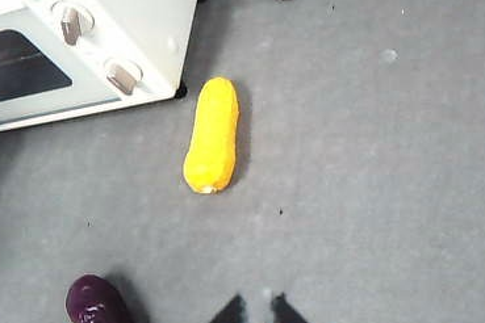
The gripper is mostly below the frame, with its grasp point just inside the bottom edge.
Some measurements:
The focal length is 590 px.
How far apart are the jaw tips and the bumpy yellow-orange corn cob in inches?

I'd put it at 16.8 in.

